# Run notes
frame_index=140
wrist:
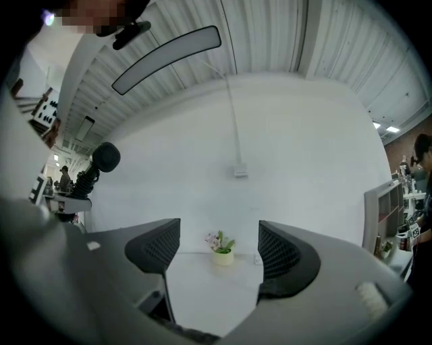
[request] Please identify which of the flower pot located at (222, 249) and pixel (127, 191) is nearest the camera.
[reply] The flower pot located at (222, 249).
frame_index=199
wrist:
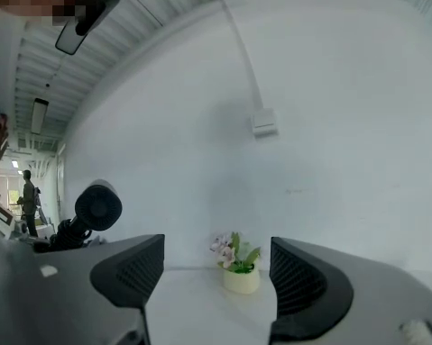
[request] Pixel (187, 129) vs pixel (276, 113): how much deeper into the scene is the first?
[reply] Approx. 14.6 cm.
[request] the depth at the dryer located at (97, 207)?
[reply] Approx. 16.6 cm.
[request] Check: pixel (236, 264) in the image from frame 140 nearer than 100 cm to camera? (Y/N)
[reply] Y.
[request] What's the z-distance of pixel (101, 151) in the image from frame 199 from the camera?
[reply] Approx. 95.0 cm.
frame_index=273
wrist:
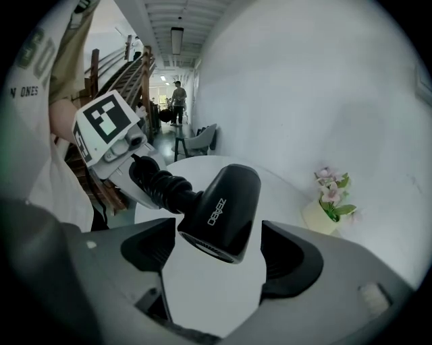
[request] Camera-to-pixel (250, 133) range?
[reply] Approx. 68.1 cm.
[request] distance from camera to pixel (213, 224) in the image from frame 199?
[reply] Approx. 55.8 cm.
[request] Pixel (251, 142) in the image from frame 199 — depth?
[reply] Approx. 50.8 cm.
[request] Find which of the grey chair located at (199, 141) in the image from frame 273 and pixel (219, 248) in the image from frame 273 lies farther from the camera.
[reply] The grey chair located at (199, 141) in the image from frame 273.
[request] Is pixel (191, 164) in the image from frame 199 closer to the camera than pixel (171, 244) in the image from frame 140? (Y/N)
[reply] N.
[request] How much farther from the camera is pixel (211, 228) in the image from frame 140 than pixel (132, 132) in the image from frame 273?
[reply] 52.5 cm.
